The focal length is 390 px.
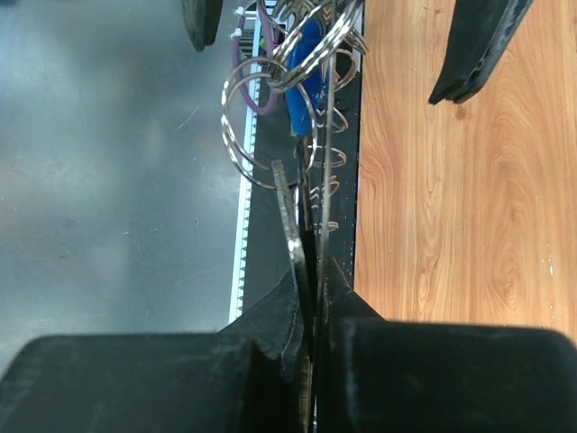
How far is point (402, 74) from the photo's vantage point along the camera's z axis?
443 mm

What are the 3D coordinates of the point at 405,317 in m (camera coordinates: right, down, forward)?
(0.124, 0.108, 0.405)

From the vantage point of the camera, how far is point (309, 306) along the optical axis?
9.3 cm

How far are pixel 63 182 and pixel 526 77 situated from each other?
0.551m

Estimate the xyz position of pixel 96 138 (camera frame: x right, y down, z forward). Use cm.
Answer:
(-22.5, -9.2, 46.9)

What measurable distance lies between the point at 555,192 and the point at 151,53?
496 millimetres

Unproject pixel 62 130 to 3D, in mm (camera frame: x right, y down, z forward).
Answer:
(-268, -103, 475)

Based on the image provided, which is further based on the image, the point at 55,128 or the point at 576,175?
the point at 55,128

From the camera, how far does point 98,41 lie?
0.487 metres

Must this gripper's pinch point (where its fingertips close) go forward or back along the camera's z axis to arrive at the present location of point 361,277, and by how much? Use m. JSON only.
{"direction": "forward", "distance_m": 0.266}

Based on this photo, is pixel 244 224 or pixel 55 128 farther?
pixel 55 128

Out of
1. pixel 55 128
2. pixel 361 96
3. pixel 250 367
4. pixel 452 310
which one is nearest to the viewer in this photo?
pixel 250 367

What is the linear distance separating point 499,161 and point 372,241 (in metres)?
0.169

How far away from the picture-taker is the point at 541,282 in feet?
1.293

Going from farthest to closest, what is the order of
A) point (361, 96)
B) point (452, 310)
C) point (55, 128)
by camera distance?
point (55, 128), point (361, 96), point (452, 310)

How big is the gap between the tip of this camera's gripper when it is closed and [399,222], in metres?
0.295

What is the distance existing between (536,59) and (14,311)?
0.661 metres

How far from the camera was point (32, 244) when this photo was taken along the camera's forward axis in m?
0.458

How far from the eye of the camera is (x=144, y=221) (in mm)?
447

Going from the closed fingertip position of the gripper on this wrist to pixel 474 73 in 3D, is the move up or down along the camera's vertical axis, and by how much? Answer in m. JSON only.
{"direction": "up", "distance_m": 0.051}

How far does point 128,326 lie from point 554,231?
18.68 inches

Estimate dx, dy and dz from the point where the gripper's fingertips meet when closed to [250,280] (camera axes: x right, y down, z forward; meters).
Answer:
(-0.044, 0.052, 0.275)

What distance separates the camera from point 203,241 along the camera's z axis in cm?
43.7

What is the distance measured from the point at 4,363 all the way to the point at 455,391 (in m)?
0.543

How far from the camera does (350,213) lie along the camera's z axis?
1.395 feet

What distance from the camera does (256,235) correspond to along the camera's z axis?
1.413 feet

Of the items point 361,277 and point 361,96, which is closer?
point 361,277
